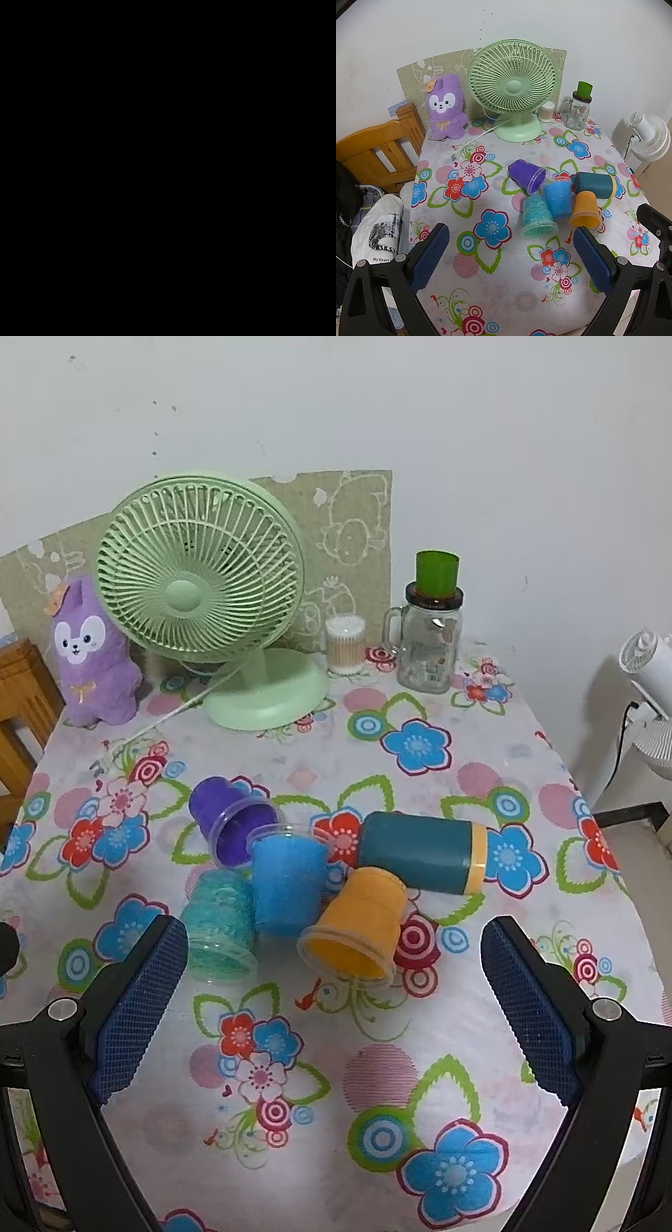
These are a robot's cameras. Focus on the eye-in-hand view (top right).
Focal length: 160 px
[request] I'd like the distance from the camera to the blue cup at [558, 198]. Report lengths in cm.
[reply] roughly 32.2 centimetres
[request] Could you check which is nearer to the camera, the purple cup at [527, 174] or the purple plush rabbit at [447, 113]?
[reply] the purple cup
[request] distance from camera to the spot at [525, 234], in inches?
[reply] roughly 12.1 inches
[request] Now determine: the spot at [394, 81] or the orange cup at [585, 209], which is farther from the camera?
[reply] the spot at [394, 81]
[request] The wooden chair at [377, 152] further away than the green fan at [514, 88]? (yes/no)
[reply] yes
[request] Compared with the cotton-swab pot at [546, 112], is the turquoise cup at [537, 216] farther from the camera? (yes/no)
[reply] no
